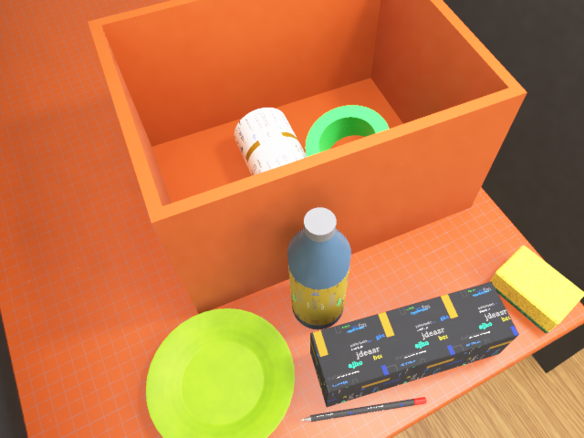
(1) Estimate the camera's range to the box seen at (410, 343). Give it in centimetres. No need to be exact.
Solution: 54
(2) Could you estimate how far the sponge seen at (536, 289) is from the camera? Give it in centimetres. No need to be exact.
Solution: 60
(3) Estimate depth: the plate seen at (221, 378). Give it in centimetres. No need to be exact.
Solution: 59
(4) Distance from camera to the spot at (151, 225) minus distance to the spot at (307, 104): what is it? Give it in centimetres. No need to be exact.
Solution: -11
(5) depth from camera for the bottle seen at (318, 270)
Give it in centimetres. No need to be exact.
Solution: 50
